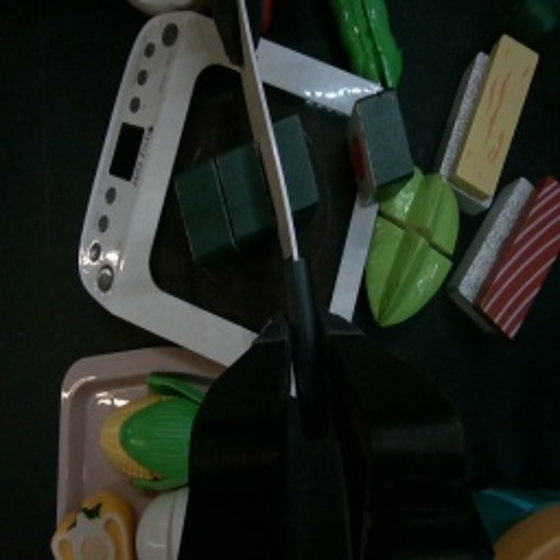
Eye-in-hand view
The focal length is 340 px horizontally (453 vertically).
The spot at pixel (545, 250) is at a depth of 236 millimetres.
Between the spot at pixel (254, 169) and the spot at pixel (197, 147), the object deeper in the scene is the spot at pixel (197, 147).
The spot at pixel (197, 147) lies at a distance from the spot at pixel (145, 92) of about 48 millimetres.
